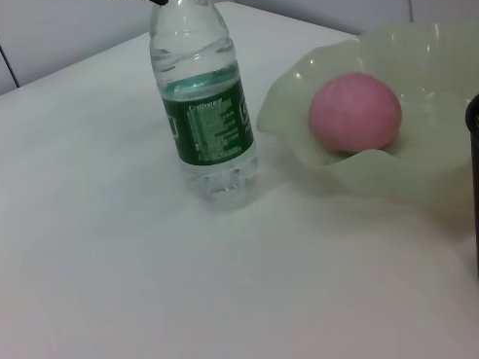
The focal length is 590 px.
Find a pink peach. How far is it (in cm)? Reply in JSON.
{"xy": [355, 111], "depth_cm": 42.7}
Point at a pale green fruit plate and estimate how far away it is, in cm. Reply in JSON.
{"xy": [431, 174], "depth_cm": 34.2}
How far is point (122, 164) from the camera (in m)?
0.556
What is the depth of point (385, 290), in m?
0.344
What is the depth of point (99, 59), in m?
0.831
